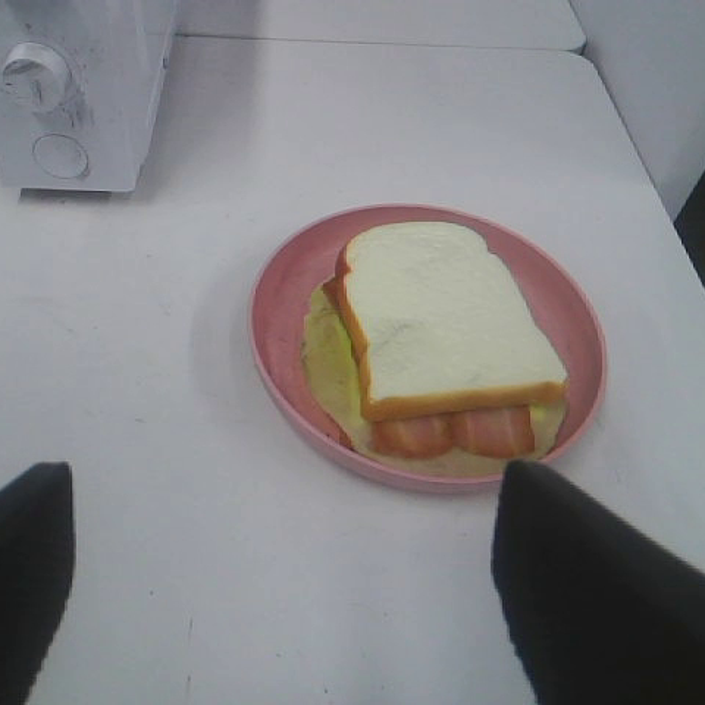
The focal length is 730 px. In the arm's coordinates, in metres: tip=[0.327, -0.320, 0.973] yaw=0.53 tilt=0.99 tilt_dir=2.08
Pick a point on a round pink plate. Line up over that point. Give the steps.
Round pink plate: at (287, 367)
Where the gripper would land: below the image
Gap right in the image ≈ 0.014 m
Gap up in the image ≈ 0.183 m
Image right, in the arm's axes = (cos(yaw), sin(yaw)) = (cos(0.53), sin(0.53)) = (0.863, 0.506)
Image up, in the arm's axes = (-sin(yaw), cos(yaw)) = (-0.506, 0.863)
Move = gap right × image right + gap up × image up = 0.014 × (0.863, 0.506) + 0.183 × (-0.506, 0.863) = (-0.081, 0.165) m
Target = tip + move = (0.327, -0.320) + (-0.081, 0.165) = (0.246, -0.155) m
Distance to move = √((-0.081)² + 0.165²) = 0.184 m
Lined up before moving (within 0.02 m)? 0.184 ≥ 0.02, so no
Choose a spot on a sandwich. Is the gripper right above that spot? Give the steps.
Sandwich: at (435, 322)
Where the gripper would land: below the image
Gap right in the image ≈ 0.093 m
Gap up in the image ≈ 0.188 m
Image right, in the arm's axes = (cos(yaw), sin(yaw)) = (cos(0.53), sin(0.53)) = (0.863, 0.506)
Image up, in the arm's axes = (-sin(yaw), cos(yaw)) = (-0.506, 0.863)
Move = gap right × image right + gap up × image up = 0.093 × (0.863, 0.506) + 0.188 × (-0.506, 0.863) = (-0.015, 0.209) m
Target = tip + move = (0.327, -0.320) + (-0.015, 0.209) = (0.312, -0.111) m
Distance to move = √((-0.015)² + 0.209²) = 0.210 m
Lined up (within 0.02 m)? 0.210 ≥ 0.02, so no
